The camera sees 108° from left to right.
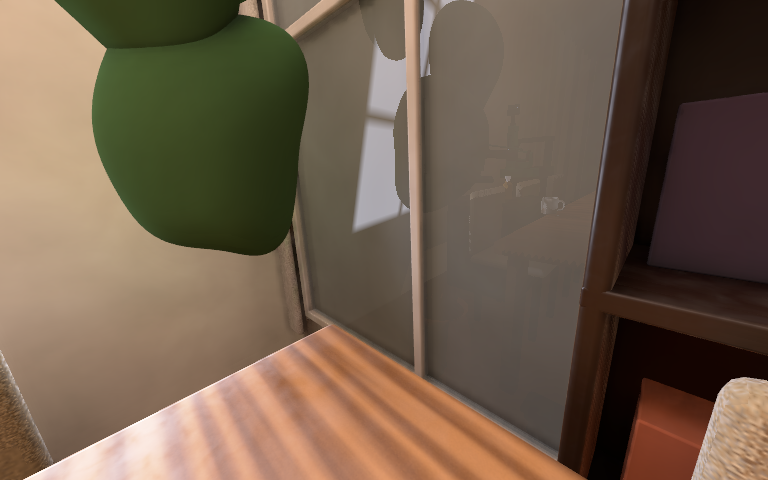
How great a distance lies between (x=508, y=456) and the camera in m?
0.322

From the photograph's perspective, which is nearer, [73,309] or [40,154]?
[40,154]

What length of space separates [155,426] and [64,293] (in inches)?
41.88

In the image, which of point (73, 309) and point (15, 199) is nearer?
point (15, 199)

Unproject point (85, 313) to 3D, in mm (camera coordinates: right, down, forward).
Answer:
(-1139, 281, 1066)

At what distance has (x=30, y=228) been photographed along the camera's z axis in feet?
3.093

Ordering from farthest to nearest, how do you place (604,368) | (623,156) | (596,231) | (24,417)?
(24,417) → (604,368) → (596,231) → (623,156)

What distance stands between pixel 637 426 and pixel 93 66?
1.729 m

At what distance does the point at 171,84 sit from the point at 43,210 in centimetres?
95.5

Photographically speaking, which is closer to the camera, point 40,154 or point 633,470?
point 633,470

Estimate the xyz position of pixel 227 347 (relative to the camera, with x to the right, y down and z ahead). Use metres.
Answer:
(-0.816, 0.560, 1.455)

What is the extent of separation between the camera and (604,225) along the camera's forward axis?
12.79 inches

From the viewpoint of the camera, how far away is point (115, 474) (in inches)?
12.82

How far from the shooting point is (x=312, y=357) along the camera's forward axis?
0.509 m

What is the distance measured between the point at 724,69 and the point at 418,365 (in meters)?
1.029

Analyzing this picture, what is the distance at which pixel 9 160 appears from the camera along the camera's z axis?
35.15 inches

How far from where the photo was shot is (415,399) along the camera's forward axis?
0.407 m

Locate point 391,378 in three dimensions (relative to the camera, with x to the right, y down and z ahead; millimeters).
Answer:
(12, 223, 449)

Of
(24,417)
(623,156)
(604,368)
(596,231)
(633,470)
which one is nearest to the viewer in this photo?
(623,156)

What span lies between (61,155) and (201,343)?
0.920 m

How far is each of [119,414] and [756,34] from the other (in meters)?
2.075

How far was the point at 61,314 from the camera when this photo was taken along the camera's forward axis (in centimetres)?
102.2

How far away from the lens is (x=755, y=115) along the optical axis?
1.023 feet
